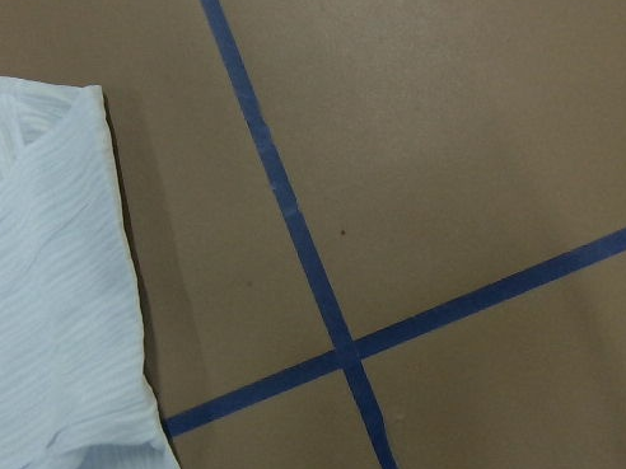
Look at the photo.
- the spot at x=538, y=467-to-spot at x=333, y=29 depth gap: 5.1 cm
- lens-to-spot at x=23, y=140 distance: 33.8 cm
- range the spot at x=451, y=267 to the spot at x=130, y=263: 16.1 cm
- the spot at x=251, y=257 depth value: 30.4 cm
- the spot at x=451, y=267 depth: 28.4 cm
